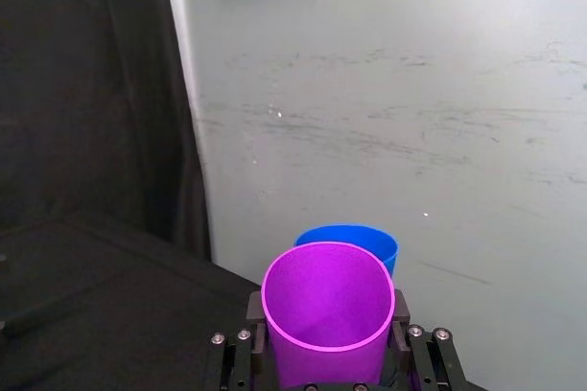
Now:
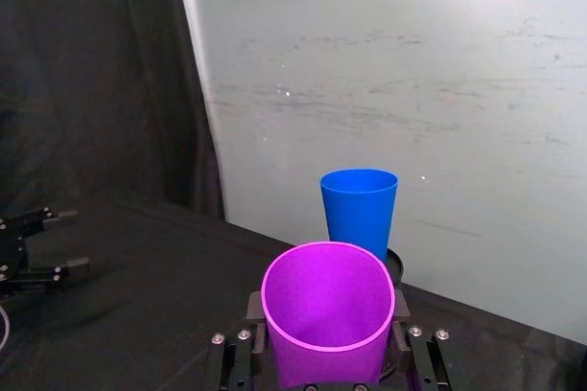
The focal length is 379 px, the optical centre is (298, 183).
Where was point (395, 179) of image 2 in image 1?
[395, 246]
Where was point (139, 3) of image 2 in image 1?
[123, 12]
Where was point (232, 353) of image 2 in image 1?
on the gripper
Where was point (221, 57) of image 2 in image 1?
[210, 73]
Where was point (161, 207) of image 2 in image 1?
[133, 237]
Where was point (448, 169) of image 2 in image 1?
[455, 206]
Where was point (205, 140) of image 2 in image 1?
[192, 160]
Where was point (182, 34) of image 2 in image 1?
[170, 47]
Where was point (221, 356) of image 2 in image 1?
on the gripper
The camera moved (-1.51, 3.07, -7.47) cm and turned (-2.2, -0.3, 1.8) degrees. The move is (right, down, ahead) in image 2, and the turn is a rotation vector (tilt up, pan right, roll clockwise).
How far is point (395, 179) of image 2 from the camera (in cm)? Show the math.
Match in image 1: (395, 246)
Lens distortion: small
With the camera's turn undone = (395, 246) rotated by (2.2, 0.3, -1.8) degrees = (398, 228)
Disparity in y = 228 - 179 = 49 px
Pixels from centre = 228 - 183 = 45 px
Depth = (focal length * move down - pixels from centre * move ahead) / disparity = (379 * 3.07 - 45 * (-7.47)) / 49 = (1163.53 - (-336.15)) / 49 = 1499.68 / 49 = 30.6 cm
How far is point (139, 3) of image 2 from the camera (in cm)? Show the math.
Match in image 1: (123, 12)
Lens distortion: small
With the camera's turn undone = (123, 12) rotated by (2.2, 0.3, -1.8) degrees = (117, 0)
Disparity in x = 117 - 139 = -22 px
Pixels from centre = 117 - 298 = -181 px
Depth = (focal length * move right - pixels from centre * move ahead) / disparity = (379 * (-1.51) - (-181) * (-7.47)) / (-22) = (-572.29 - 1352.07) / (-22) = -1924.36 / (-22) = 87.5 cm
